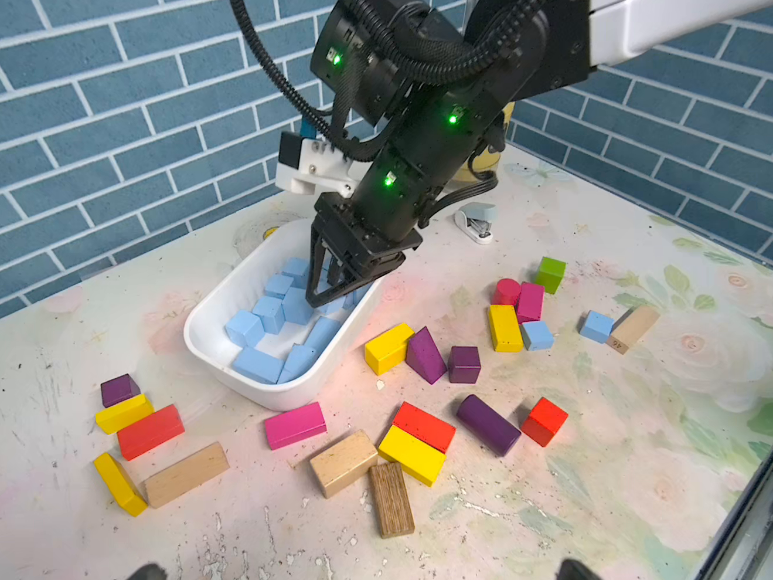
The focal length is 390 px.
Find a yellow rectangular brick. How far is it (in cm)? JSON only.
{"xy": [420, 460], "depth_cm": 37.5}
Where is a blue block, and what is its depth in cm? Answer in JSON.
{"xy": [244, 326], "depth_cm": 45.7}
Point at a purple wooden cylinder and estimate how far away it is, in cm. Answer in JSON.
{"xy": [498, 433], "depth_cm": 37.6}
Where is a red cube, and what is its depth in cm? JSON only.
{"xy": [545, 421], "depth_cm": 38.4}
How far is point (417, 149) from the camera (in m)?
0.26
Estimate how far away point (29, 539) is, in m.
0.35
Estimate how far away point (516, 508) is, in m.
0.36
